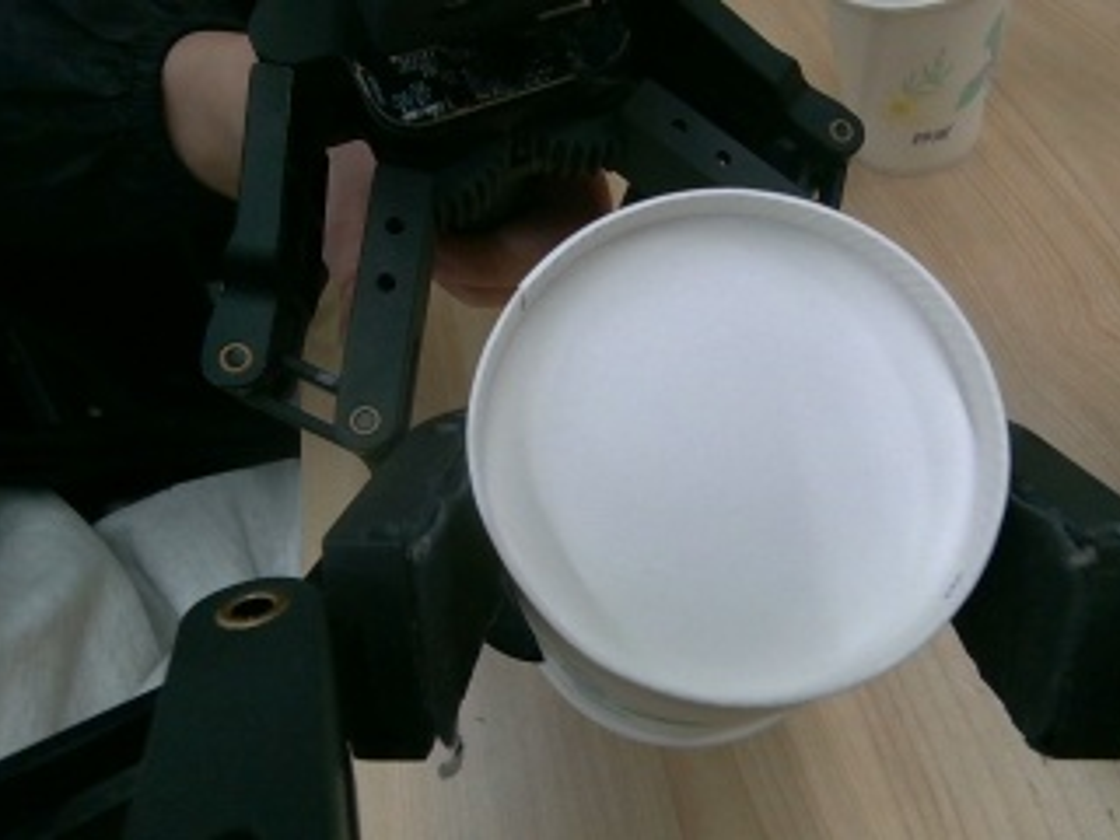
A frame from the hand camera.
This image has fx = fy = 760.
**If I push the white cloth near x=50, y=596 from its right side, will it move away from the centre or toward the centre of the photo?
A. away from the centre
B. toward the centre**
A. away from the centre

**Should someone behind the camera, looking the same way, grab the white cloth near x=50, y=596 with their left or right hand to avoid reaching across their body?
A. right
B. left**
B. left

